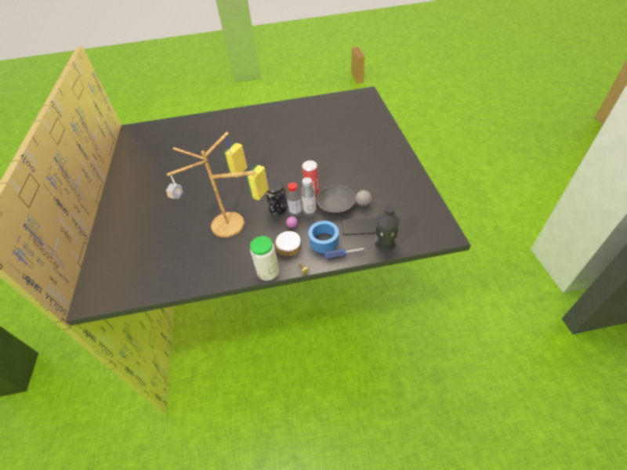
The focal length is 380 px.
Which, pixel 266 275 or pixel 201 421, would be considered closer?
pixel 266 275

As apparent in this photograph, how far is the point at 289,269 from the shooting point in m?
1.211

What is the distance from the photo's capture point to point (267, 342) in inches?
77.85

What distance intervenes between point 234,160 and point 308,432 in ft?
4.019

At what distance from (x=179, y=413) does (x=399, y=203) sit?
139.4 centimetres

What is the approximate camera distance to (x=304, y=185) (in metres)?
1.267

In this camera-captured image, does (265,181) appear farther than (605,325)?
No

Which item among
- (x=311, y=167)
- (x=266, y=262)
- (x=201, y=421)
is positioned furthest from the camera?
(x=201, y=421)

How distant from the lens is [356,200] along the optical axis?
4.443 ft

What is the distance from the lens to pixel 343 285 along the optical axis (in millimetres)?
2181

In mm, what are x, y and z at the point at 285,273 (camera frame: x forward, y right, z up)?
(1201, -88, -123)

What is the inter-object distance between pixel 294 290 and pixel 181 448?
3.068ft

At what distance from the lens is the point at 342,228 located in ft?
4.275

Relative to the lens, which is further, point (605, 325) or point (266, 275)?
point (605, 325)

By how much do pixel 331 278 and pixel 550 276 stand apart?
1238mm

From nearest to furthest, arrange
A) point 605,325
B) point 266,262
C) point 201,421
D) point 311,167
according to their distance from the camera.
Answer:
point 266,262 < point 311,167 < point 201,421 < point 605,325

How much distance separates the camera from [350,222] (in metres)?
1.317

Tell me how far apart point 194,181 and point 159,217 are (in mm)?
218

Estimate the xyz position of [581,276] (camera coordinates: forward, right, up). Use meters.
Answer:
(1.952, 1.382, -0.216)

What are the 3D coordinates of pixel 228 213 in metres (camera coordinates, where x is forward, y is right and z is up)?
(1.378, -0.310, 0.079)

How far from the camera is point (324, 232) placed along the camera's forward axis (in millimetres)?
1302

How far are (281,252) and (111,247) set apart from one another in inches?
23.93

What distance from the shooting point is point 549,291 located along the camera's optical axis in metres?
2.070
